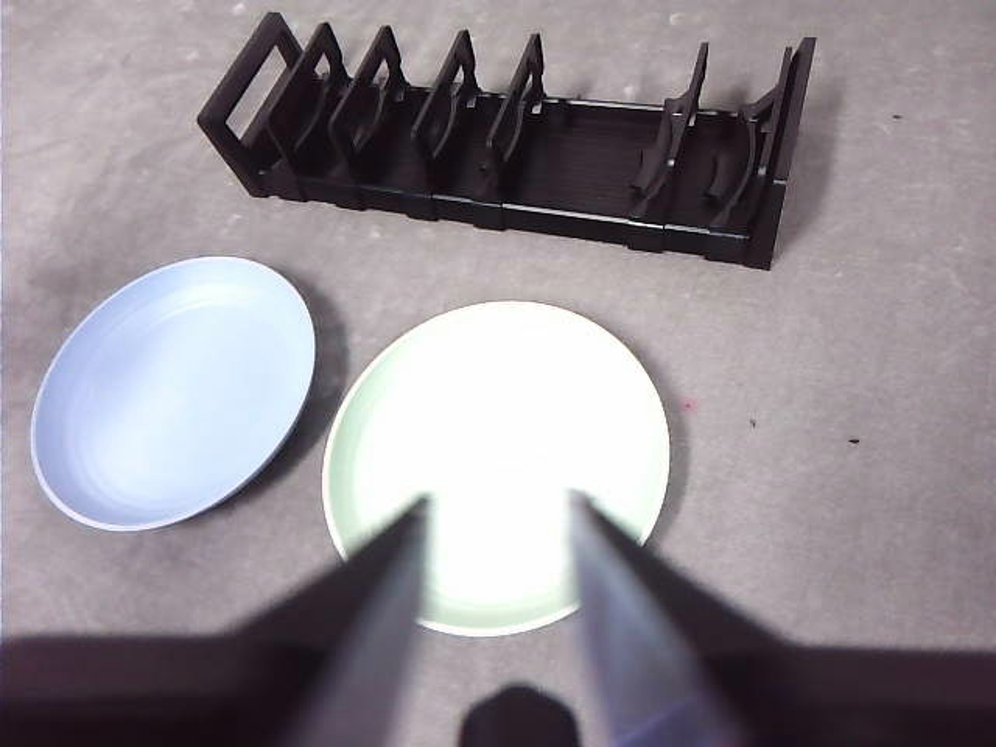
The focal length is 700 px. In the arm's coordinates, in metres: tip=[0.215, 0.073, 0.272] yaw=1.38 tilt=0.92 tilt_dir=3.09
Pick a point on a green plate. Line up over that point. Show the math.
Green plate: pixel (498, 452)
Where the gripper would land: (592, 687)
Gap right in the image ≈ -0.051 m
Gap up in the image ≈ 0.130 m
Image right, in the arm's axes = (cos(yaw), sin(yaw)) = (cos(1.38), sin(1.38)) = (0.190, 0.982)
Image up, in the arm's axes = (-sin(yaw), cos(yaw)) = (-0.982, 0.190)
Move = gap right * image right + gap up * image up = -0.051 * (0.190, 0.982) + 0.130 * (-0.982, 0.190) = (-0.137, -0.025) m
Target = tip + move = (0.215, 0.073) + (-0.137, -0.025) = (0.078, 0.048) m
Distance to move = sqrt((-0.137)^2 + (-0.025)^2) = 0.139 m
Lined up to begin with (within 0.02 m)? 0.139 >= 0.02, so no
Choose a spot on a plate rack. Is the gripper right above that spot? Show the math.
Plate rack: pixel (514, 140)
Where the gripper would land: (592, 687)
Gap right in the image ≈ -0.037 m
Gap up in the image ≈ 0.354 m
Image right, in the arm's axes = (cos(yaw), sin(yaw)) = (cos(1.38), sin(1.38)) = (0.190, 0.982)
Image up, in the arm's axes = (-sin(yaw), cos(yaw)) = (-0.982, 0.190)
Move = gap right * image right + gap up * image up = -0.037 * (0.190, 0.982) + 0.354 * (-0.982, 0.190) = (-0.355, 0.031) m
Target = tip + move = (0.215, 0.073) + (-0.355, 0.031) = (-0.140, 0.104) m
Distance to move = sqrt((-0.355)^2 + 0.031^2) = 0.356 m
Lined up (within 0.02 m)? 0.356 >= 0.02, so no
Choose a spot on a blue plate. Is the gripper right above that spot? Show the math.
Blue plate: pixel (176, 391)
Where the gripper would land: (592, 687)
Gap right in the image ≈ -0.277 m
Gap up in the image ≈ 0.189 m
Image right, in the arm's axes = (cos(yaw), sin(yaw)) = (cos(1.38), sin(1.38)) = (0.190, 0.982)
Image up, in the arm's axes = (-sin(yaw), cos(yaw)) = (-0.982, 0.190)
Move = gap right * image right + gap up * image up = -0.277 * (0.190, 0.982) + 0.189 * (-0.982, 0.190) = (-0.238, -0.236) m
Target = tip + move = (0.215, 0.073) + (-0.238, -0.236) = (-0.023, -0.163) m
Distance to move = sqrt((-0.238)^2 + (-0.236)^2) = 0.335 m
Lined up (within 0.02 m)? 0.335 >= 0.02, so no
